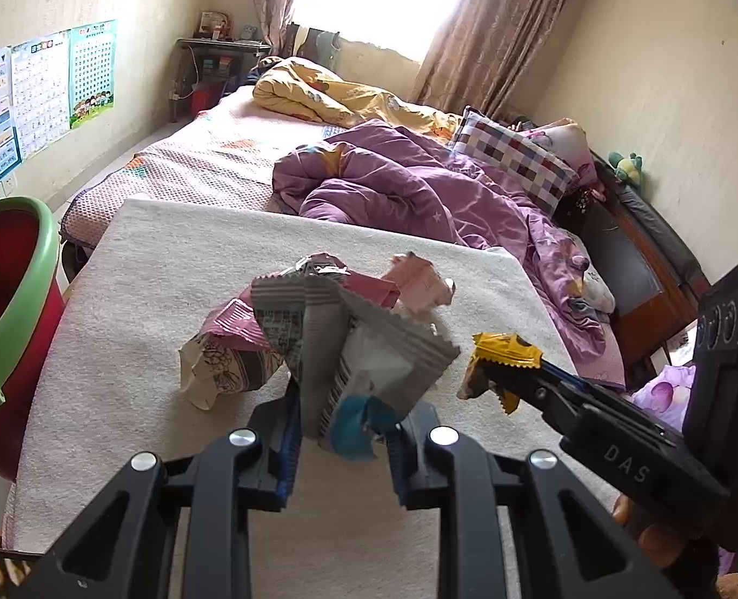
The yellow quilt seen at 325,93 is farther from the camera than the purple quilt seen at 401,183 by 77 centimetres.
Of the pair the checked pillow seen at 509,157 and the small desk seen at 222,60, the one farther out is the small desk.
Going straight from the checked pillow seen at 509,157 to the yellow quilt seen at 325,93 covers 105 centimetres.
